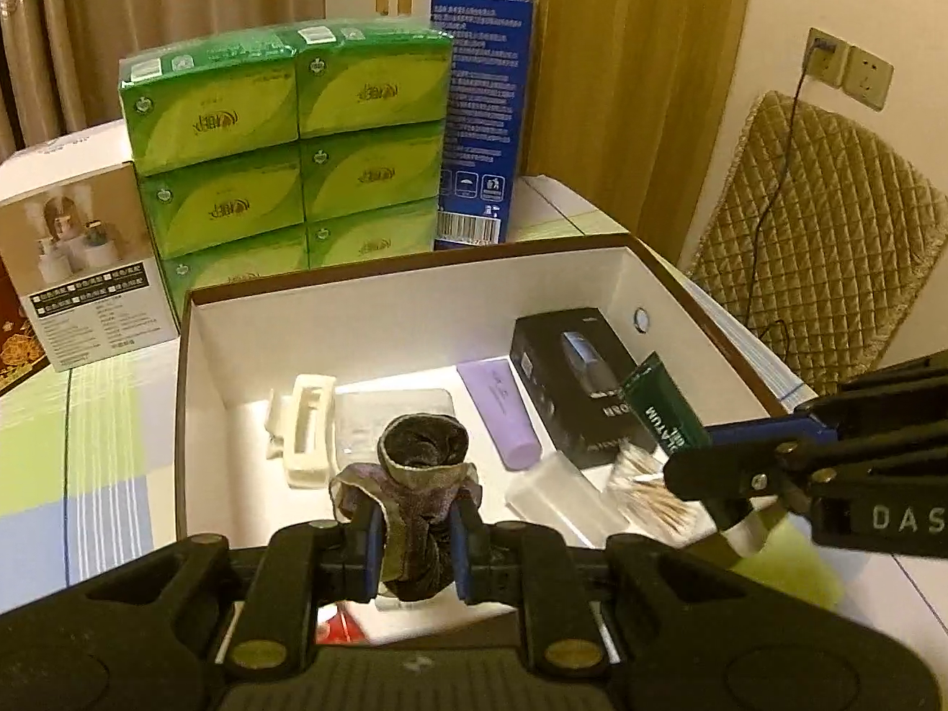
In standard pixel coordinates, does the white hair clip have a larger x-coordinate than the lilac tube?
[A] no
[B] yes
[A]
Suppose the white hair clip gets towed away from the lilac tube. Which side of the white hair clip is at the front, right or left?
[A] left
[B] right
[A]
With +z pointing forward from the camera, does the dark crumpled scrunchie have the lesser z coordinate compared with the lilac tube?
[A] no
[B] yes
[B]
